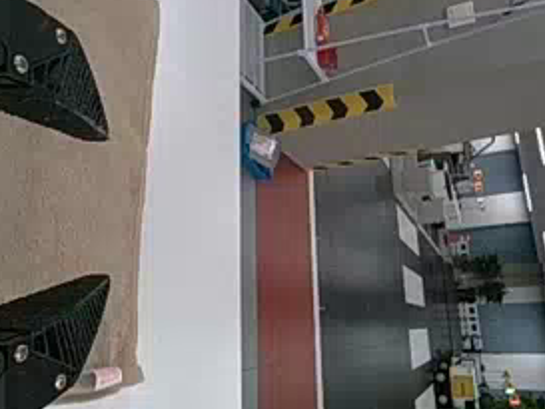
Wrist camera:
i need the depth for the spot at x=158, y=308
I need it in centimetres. 43.7 centimetres.
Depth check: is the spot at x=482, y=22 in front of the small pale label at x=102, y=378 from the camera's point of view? no
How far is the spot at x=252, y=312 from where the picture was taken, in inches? The spot at x=252, y=312 sits about 88.4 inches away.
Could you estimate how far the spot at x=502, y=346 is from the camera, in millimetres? The depth is 12871 millimetres.
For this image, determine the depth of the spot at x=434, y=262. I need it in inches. Maybe 405.2 inches.
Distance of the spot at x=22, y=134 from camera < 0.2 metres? no
